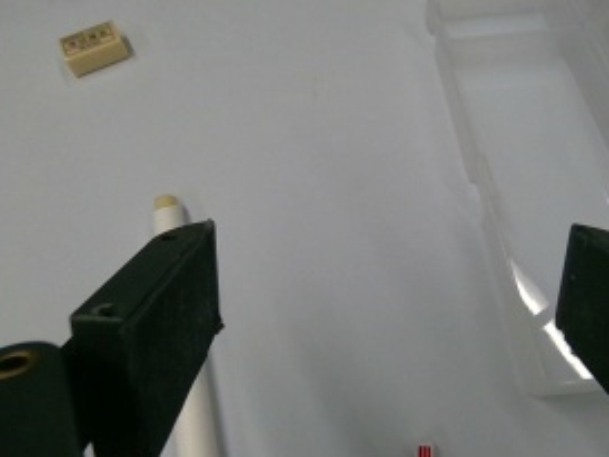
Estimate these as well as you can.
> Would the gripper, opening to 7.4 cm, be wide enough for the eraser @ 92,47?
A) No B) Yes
B
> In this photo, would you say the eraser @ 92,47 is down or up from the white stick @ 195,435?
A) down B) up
B
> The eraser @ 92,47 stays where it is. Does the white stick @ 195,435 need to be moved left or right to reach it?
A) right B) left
B
